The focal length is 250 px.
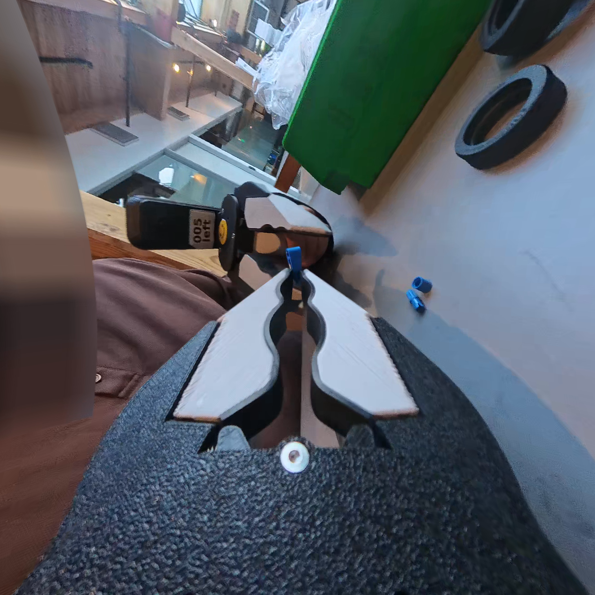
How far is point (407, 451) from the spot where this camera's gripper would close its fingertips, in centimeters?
11.1

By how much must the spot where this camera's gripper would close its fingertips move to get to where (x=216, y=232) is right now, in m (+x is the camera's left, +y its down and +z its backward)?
(0.087, -0.056, -0.116)

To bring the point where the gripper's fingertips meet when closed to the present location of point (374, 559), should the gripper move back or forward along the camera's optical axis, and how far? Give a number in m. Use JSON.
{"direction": "back", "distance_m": 0.114}

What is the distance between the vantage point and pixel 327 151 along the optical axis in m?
0.239

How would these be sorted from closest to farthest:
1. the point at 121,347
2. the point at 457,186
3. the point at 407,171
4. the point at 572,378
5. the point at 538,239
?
the point at 572,378, the point at 538,239, the point at 457,186, the point at 407,171, the point at 121,347

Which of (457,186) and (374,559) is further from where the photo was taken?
(457,186)

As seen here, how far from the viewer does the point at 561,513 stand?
0.231 feet

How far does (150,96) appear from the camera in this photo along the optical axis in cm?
408.4

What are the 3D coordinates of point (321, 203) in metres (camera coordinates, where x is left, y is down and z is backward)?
(-0.042, -0.165, -0.439)

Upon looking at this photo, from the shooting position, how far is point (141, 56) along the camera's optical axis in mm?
3700

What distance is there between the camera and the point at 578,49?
114mm

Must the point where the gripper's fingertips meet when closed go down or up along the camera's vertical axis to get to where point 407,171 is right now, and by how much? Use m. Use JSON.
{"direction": "up", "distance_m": 0.093}

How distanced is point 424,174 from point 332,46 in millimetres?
120

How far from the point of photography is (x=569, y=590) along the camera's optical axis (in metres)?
0.039

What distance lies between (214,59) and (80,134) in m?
2.305

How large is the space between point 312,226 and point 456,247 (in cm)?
8.2

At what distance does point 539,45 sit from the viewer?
13.2 centimetres

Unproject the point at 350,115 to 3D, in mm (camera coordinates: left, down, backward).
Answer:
(-47, -162, -222)

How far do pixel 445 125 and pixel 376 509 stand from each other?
9.36 inches

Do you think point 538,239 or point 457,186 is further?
point 457,186

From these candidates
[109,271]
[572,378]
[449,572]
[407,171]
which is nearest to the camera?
[449,572]

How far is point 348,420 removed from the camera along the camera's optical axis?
68mm

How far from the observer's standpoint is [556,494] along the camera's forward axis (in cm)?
7.2

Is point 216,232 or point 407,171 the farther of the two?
point 216,232

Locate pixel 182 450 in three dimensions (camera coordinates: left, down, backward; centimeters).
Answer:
(2.6, 3.4, -5.6)

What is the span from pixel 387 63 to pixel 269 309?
23.4 cm

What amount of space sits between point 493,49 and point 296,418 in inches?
11.31
